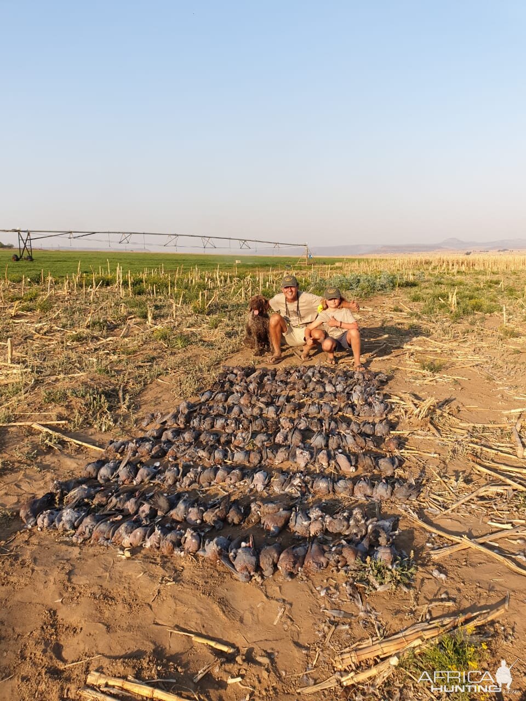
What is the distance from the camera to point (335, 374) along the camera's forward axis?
7.77 metres

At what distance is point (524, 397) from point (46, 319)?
11509 mm

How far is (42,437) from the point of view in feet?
19.6

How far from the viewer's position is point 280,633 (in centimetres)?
307

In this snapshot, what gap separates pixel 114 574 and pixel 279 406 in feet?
11.7

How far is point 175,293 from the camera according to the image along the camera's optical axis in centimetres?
1606

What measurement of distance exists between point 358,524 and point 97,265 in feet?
122

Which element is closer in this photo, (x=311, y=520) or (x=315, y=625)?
(x=315, y=625)

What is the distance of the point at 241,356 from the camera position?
934 centimetres

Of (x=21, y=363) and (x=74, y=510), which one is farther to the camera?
(x=21, y=363)

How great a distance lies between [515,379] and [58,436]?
25.8ft

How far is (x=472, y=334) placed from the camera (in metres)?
11.1

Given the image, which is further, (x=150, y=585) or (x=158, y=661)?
(x=150, y=585)

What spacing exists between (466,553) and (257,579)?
1.87 m

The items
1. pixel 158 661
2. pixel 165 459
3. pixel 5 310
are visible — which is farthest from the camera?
pixel 5 310

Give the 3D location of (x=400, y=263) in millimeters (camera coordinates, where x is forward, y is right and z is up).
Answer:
(44062, 14377, 9097)

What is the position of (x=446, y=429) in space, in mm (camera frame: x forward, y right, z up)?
(5973, 2602, -1124)

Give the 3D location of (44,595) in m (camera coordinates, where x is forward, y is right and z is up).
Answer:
(3.51, -1.83, -2.04)

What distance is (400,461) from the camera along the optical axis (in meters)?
5.18

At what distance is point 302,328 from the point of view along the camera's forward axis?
362 inches

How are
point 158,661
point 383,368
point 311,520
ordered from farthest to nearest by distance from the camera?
point 383,368
point 311,520
point 158,661

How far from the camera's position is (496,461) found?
5184 mm

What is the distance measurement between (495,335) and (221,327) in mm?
7220
